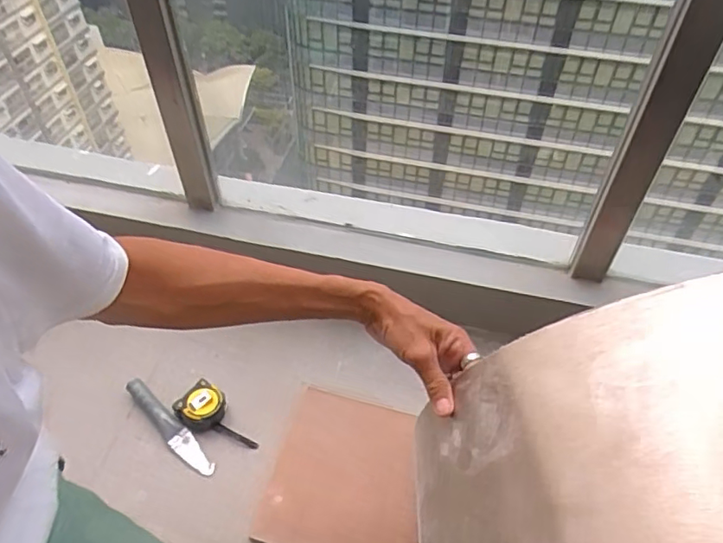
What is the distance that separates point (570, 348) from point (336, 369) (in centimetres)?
57.1

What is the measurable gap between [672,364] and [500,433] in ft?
0.447

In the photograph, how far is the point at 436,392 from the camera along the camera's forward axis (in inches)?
20.18

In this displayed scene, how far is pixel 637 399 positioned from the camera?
37.8 centimetres

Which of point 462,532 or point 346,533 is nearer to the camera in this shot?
point 462,532

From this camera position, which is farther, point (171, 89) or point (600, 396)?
point (171, 89)

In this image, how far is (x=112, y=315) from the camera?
1.577 ft

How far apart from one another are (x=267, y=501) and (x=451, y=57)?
70.5 centimetres

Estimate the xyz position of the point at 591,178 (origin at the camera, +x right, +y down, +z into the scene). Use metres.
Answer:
(0.205, -0.083, 0.500)

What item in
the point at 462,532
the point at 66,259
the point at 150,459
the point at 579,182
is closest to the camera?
the point at 66,259

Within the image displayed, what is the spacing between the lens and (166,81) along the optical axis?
0.861 meters

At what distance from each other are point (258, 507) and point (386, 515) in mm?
184

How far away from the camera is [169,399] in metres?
0.938

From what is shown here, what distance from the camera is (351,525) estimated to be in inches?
30.83

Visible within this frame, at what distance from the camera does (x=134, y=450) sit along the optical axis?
0.866 metres

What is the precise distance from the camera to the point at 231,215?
104.6 centimetres

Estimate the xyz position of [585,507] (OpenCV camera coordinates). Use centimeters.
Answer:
(14.5, 15.4, 36.4)

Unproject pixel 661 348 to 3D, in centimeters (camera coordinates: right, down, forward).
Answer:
(20.6, 5.3, 38.5)

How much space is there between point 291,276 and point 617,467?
0.302 metres

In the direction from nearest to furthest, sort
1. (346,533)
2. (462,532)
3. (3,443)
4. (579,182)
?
1. (3,443)
2. (462,532)
3. (579,182)
4. (346,533)

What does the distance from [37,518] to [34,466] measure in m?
0.037

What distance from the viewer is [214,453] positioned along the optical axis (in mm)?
857

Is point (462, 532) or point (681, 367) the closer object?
point (681, 367)
